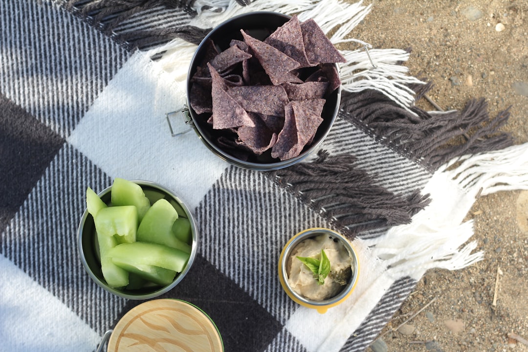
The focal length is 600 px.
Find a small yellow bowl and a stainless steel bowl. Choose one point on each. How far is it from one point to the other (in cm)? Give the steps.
Small yellow bowl: pixel (303, 299), depth ≈ 59.1 cm
Stainless steel bowl: pixel (93, 245), depth ≈ 58.2 cm
Difference in the image plane ≈ 21.2 cm
Depth difference = 59.1 − 58.2 = 0.9 cm
Distance = √(difference in the image plane² + depth difference²) = √(21.2² + 0.9²) = 21.2 cm
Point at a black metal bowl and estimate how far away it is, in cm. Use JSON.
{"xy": [223, 41], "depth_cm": 58.5}
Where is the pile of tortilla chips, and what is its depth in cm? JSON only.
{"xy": [267, 90], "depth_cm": 54.7}
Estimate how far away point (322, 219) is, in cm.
63.8
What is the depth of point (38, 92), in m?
0.630
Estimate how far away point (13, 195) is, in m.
0.627
